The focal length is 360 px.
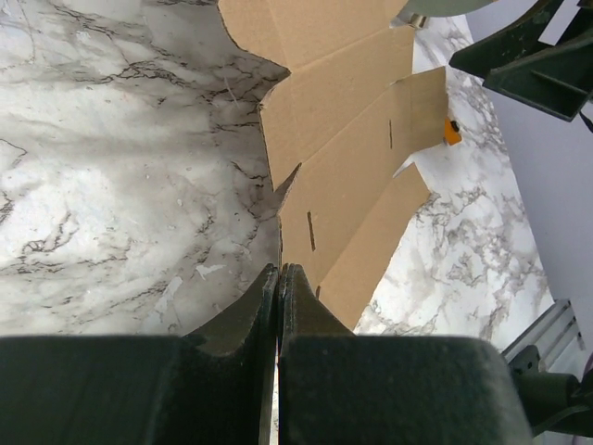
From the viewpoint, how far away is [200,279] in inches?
8.65

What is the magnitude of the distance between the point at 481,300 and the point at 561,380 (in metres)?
0.114

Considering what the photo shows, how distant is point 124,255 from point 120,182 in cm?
4.1

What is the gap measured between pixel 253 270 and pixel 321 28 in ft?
0.503

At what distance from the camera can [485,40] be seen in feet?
1.195

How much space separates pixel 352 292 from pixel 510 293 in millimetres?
338

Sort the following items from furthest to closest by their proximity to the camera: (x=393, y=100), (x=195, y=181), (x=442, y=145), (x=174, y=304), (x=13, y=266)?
(x=442, y=145) → (x=393, y=100) → (x=195, y=181) → (x=174, y=304) → (x=13, y=266)

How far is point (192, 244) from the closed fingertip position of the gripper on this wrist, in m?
0.093

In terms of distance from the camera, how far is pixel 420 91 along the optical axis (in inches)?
15.18

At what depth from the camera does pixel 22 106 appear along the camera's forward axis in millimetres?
180

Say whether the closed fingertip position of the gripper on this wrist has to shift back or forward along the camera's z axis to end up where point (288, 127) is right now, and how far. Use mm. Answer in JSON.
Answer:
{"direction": "forward", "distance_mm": 33}

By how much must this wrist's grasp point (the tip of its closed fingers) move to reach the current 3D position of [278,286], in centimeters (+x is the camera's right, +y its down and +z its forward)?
(0.0, 0.0, -3.2)

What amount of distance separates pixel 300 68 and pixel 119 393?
0.606ft

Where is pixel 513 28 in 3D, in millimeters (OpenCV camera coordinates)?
(213, -198, 358)

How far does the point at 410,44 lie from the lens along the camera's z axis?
1.105ft

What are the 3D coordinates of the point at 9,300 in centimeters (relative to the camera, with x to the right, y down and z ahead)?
(-12.9, 3.3, 16.0)

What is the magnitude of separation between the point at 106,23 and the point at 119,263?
0.482 ft

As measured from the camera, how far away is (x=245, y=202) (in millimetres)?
254

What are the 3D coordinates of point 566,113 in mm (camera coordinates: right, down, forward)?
(225, -96, 303)

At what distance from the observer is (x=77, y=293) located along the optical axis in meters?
0.177

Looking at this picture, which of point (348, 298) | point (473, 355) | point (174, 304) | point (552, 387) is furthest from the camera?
point (552, 387)

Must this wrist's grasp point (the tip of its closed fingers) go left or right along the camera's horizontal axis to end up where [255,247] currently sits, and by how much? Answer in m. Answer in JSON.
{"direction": "left", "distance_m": 0.024}

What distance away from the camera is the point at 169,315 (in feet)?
0.665

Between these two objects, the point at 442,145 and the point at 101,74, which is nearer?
the point at 101,74

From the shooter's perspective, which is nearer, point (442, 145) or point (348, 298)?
point (348, 298)

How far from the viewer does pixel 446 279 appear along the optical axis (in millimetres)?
405

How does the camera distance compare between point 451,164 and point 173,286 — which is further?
point 451,164
